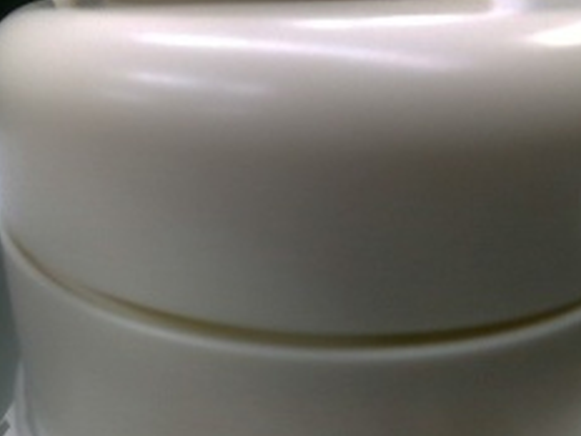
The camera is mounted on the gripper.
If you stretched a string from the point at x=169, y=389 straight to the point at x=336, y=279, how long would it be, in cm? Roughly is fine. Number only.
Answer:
2
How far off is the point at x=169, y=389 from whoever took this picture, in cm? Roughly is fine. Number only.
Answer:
6
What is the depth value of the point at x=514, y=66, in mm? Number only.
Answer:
49
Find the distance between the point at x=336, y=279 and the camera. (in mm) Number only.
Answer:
51
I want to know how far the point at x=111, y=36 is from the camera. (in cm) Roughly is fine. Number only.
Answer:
5
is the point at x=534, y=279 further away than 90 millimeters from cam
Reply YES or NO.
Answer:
NO
